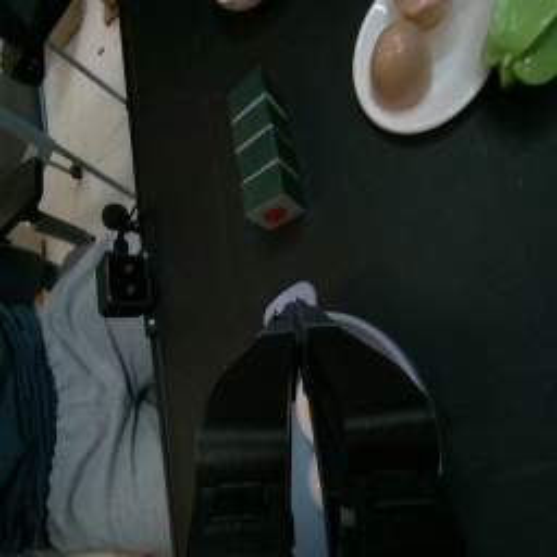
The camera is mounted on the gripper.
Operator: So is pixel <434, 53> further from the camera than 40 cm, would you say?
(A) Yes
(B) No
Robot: (B)
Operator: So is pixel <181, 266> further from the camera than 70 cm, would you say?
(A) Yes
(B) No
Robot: (B)
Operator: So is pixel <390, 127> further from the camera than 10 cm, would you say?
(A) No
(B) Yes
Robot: (B)
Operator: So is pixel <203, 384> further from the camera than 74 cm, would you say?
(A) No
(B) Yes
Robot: (A)
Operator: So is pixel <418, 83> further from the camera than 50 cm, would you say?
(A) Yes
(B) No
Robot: (B)
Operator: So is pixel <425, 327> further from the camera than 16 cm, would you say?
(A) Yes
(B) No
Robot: (A)
